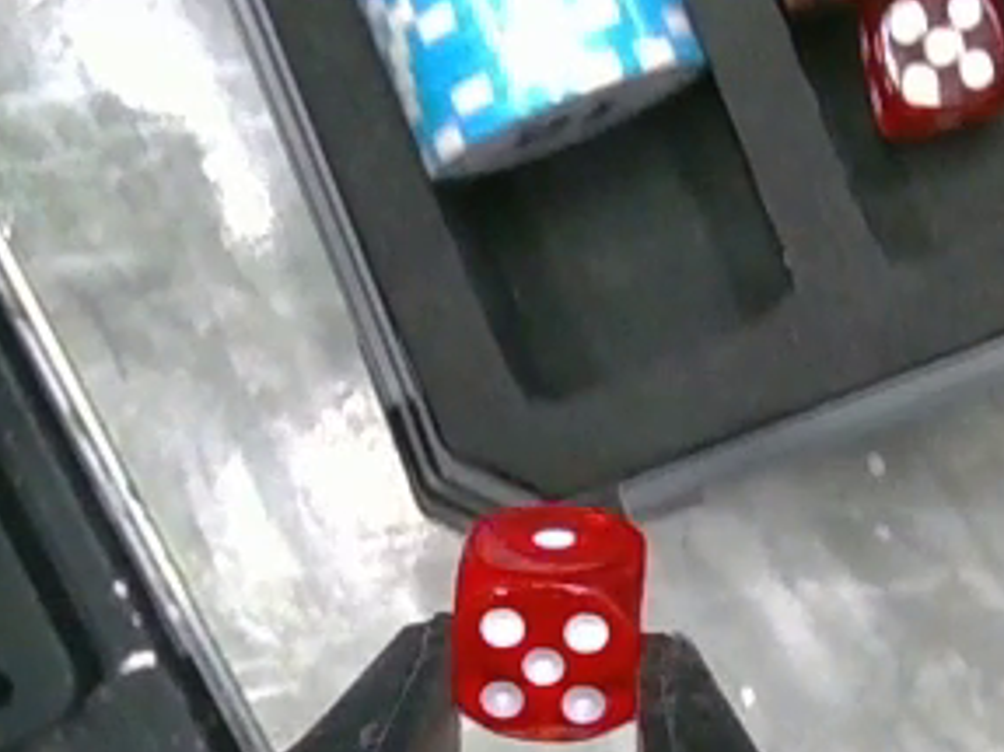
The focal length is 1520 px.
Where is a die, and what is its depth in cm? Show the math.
Location: (550, 575)
Opposite edges: (455, 618), (637, 626)
Size in the image = √((637 − 455)² + (626 − 618)²) = 182 px
True size ≈ 1.6 cm
Depth = focal length × true size ÷ size in the image = 1520 × 1.6 ÷ 182 = 13.4 cm
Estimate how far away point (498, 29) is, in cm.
18.3
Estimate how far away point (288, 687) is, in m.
0.27
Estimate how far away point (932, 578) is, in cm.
25.0
